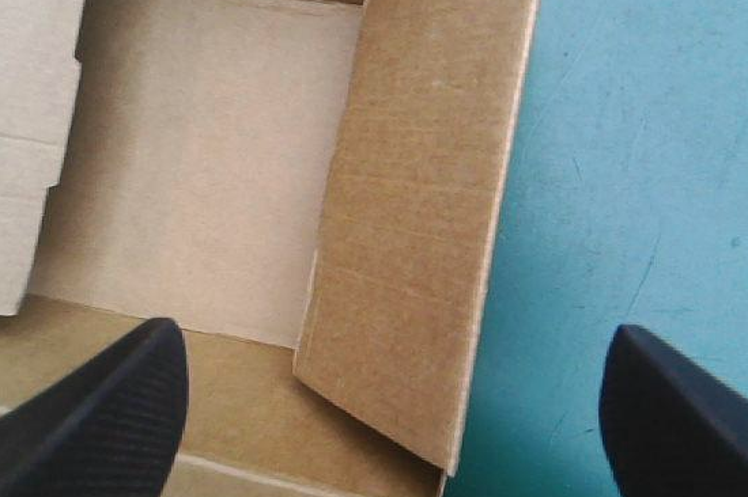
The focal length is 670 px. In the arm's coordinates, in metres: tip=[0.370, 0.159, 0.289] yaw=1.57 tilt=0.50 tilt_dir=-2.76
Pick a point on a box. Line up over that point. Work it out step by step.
Box: at (282, 182)
Going straight down, the gripper lands at: (447, 320)
Error right in the picture: about -0.093 m
Error up in the picture: about 0.057 m
Picture right, in the arm's axes = (cos(yaw), sin(yaw)) = (cos(1.57), sin(1.57)) = (0.001, 1.000)
Picture up, in the arm's axes = (-sin(yaw), cos(yaw)) = (-1.000, 0.001)
Move = error right * picture right + error up * picture up = -0.093 * (0.001, 1.000) + 0.057 * (-1.000, 0.001) = (-0.057, -0.093) m
Target = tip + move = (0.370, 0.159) + (-0.057, -0.093) = (0.313, 0.066) m
Length of the move = sqrt((-0.057)^2 + (-0.093)^2) = 0.109 m
Lined up before moving (within 0.02 m)? 0.109 >= 0.02, so no
